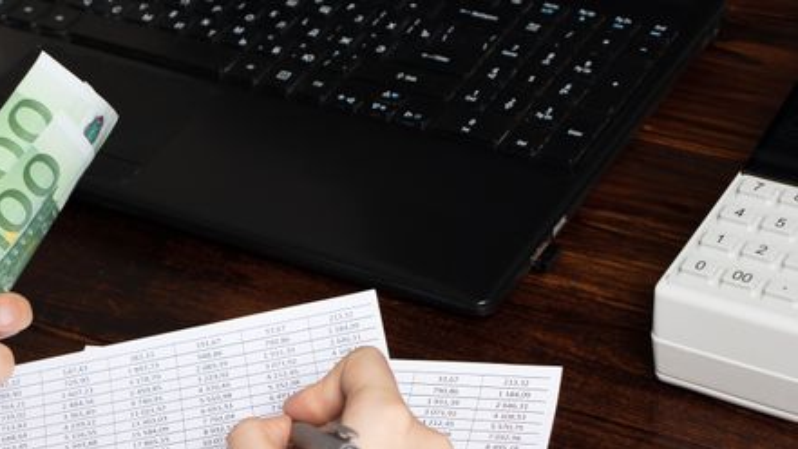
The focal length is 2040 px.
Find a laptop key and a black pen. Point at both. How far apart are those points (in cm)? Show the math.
Laptop key: at (152, 44), depth ≈ 114.5 cm
Black pen: at (328, 442), depth ≈ 84.4 cm
Difference across the image ≈ 22.7 cm
Depth difference = 114.5 - 84.4 = 30.1 cm
Distance = sqrt(difference across the image^2 + depth difference^2) = sqrt(22.7^2 + 30.1^2) = 37.7 cm
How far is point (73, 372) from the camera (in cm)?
99.6
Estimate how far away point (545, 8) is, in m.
1.090
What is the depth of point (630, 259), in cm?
101.4
